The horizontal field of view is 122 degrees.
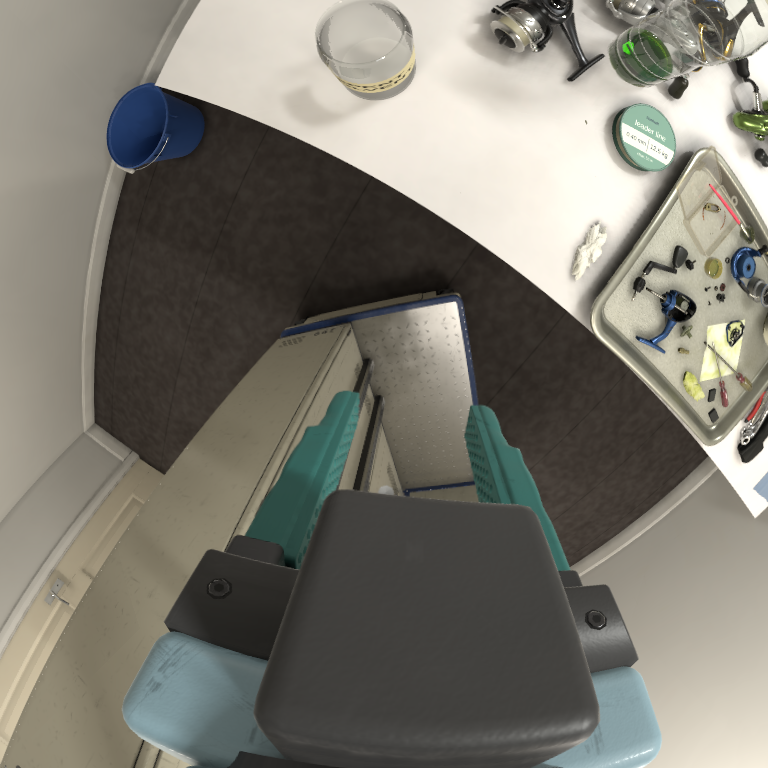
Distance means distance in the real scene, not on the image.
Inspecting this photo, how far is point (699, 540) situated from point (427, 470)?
1.501 m

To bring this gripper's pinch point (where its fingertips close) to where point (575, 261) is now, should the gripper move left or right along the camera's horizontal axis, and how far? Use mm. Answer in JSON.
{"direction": "right", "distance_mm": 223}

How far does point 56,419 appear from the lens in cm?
134.6

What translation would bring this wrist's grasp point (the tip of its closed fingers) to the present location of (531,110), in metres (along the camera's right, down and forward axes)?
(0.155, -0.327, 0.138)

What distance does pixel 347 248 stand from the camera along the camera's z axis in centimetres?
113.7

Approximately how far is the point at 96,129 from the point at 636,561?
3.136 metres

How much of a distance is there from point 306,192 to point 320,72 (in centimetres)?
80.9

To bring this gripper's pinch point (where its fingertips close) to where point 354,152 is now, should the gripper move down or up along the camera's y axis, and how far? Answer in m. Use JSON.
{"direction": "up", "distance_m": 0.282}

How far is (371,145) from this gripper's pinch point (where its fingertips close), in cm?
34.3

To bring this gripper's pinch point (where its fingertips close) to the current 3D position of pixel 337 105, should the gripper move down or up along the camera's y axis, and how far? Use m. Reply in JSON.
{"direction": "up", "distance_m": 0.336}

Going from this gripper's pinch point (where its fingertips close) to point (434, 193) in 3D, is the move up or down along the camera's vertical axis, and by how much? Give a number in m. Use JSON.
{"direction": "up", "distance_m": 0.234}

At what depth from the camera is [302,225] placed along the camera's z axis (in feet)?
3.640

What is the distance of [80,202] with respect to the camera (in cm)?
88.8

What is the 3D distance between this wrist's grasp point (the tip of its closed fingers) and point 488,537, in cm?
12.6

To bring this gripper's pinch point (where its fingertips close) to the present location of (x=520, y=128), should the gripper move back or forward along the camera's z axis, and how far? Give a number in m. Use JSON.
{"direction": "forward", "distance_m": 0.152}

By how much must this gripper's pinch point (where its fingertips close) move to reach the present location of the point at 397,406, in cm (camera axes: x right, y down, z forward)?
(3.3, 6.3, 106.6)

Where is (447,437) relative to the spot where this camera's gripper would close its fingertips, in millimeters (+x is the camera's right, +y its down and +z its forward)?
(215, 178, 1110)

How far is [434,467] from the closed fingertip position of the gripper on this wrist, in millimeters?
1241

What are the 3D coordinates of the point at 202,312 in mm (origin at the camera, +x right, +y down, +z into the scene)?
(-731, -288, 1311)

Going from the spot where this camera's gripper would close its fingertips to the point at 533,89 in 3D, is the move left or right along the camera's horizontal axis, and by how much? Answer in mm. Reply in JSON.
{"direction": "right", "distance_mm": 157}
